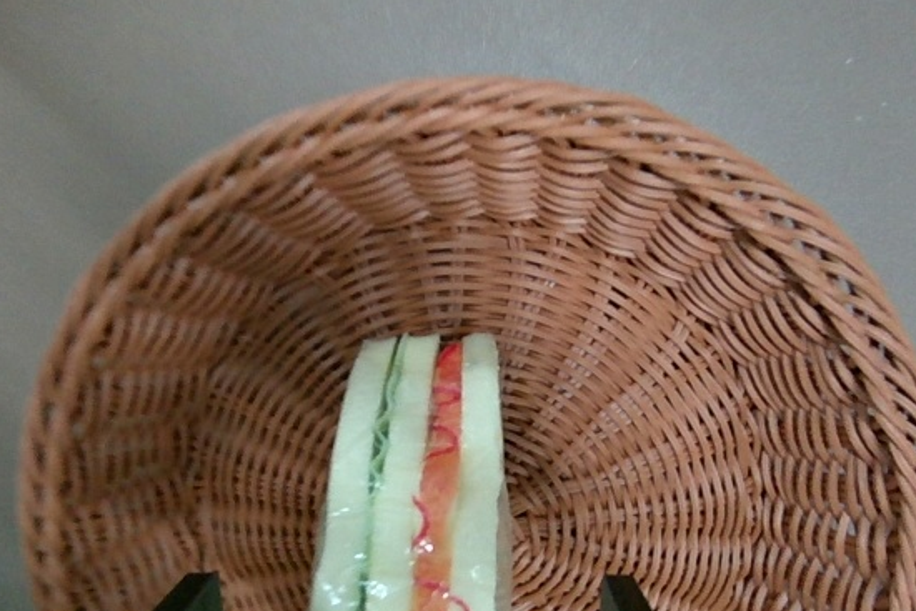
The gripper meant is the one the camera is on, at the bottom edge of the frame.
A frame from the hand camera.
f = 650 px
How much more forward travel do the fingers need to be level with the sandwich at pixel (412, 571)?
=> Around 1.0 cm
